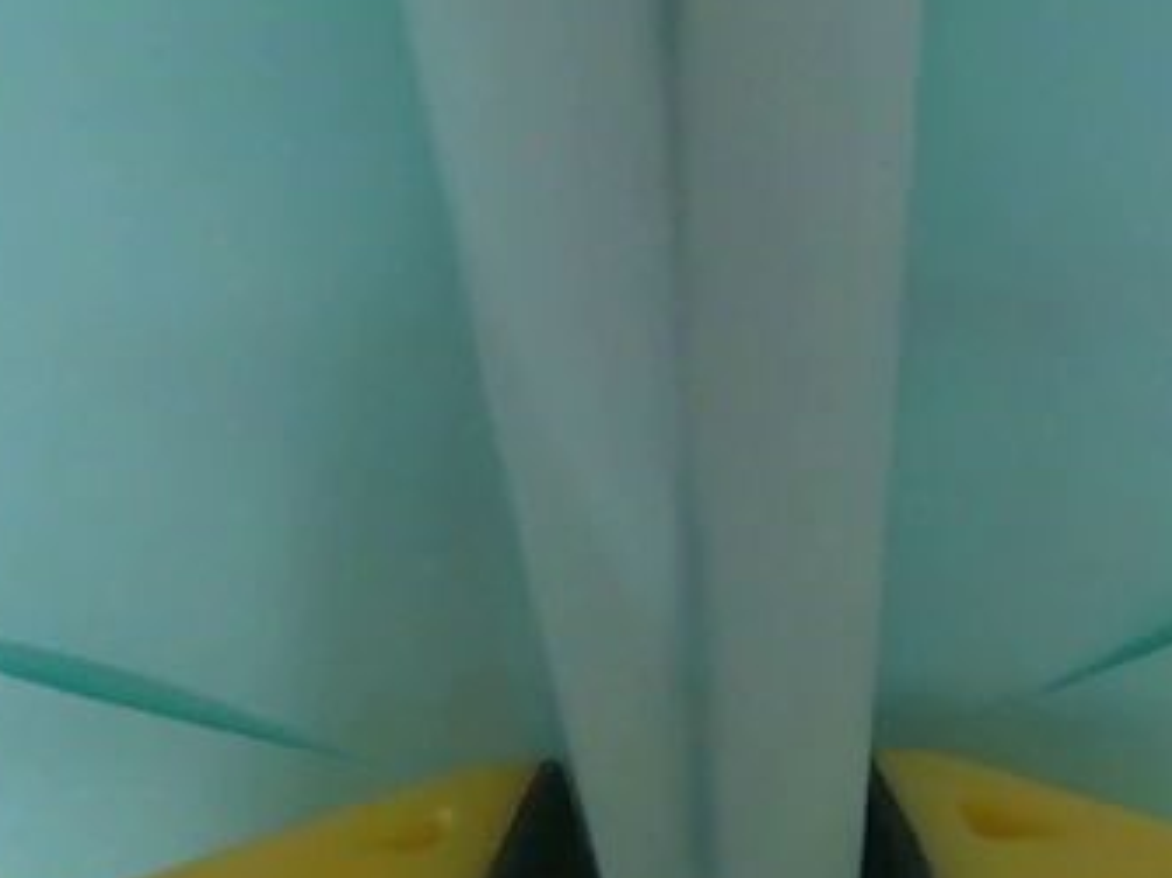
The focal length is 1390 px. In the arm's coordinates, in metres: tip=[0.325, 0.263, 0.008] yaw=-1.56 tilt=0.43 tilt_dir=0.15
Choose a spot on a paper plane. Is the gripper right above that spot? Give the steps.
Paper plane: pixel (676, 162)
Going straight down, the gripper lands at: (704, 825)
Error right in the image ≈ -0.001 m
Error up in the image ≈ 0.044 m
Image right, in the arm's axes = (cos(yaw), sin(yaw)) = (cos(-1.56), sin(-1.56)) = (0.011, -1.000)
Image up, in the arm's axes = (-sin(yaw), cos(yaw)) = (1.000, 0.011)
Move = error right × image right + error up × image up = -0.001 × (0.011, -1.000) + 0.044 × (1.000, 0.011) = (0.044, 0.001) m
Goal = tip + move = (0.325, 0.263) + (0.044, 0.001) = (0.369, 0.264) m
Length of the move = √(0.044² + 0.001²) = 0.044 m
Lined up (within 0.02 m)? 0.044 ≥ 0.02, so no
